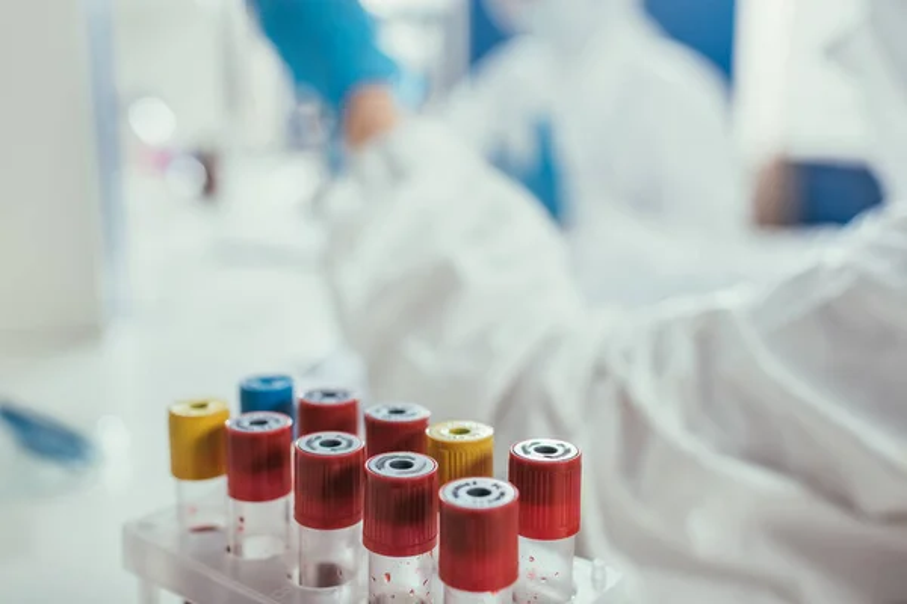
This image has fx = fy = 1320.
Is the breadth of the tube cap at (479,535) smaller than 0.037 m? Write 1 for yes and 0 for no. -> 1
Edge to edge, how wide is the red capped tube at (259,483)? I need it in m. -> 0.016
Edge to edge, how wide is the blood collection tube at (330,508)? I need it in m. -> 0.015
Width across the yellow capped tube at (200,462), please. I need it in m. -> 0.014
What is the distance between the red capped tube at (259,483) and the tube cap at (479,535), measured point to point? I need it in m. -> 0.064
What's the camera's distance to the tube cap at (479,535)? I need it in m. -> 0.276
